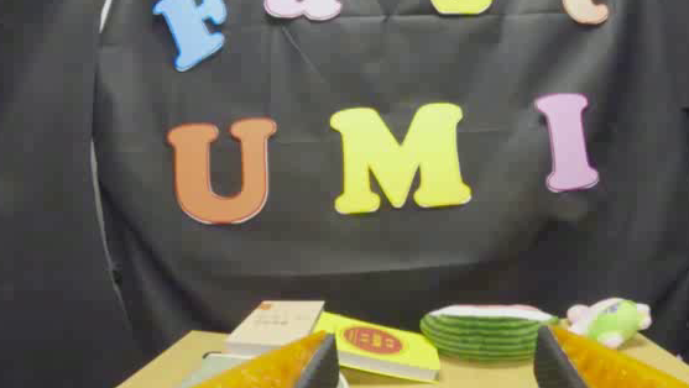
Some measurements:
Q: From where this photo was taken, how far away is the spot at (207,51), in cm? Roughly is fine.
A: 119
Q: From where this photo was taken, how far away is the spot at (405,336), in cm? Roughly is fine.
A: 88
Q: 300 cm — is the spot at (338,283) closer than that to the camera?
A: yes
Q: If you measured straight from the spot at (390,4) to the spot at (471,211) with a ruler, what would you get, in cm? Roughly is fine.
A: 77
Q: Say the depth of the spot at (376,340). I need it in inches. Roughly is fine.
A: 32
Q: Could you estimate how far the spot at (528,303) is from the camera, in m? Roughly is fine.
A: 1.02
